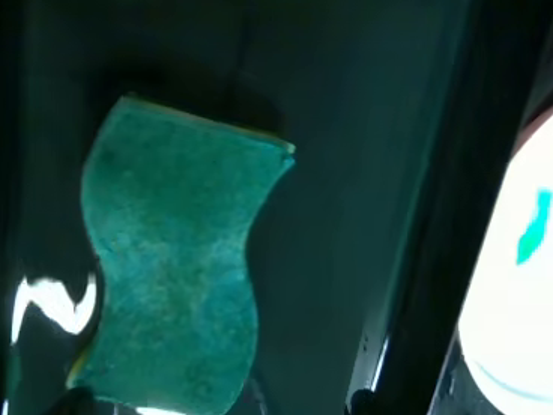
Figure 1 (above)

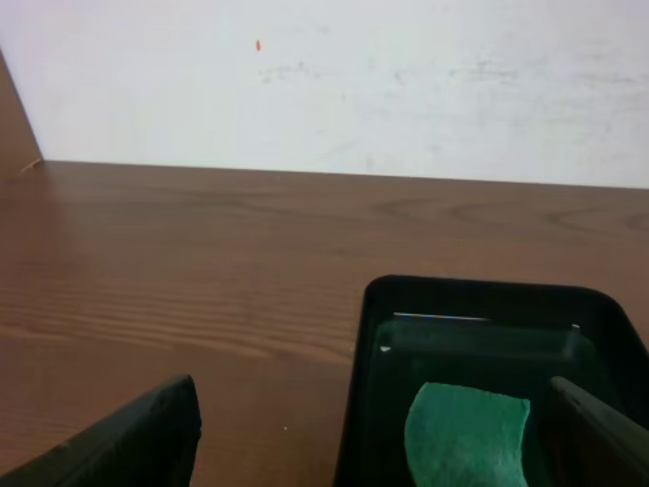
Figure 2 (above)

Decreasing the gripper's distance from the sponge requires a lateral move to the right.
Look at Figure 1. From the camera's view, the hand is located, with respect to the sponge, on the right.
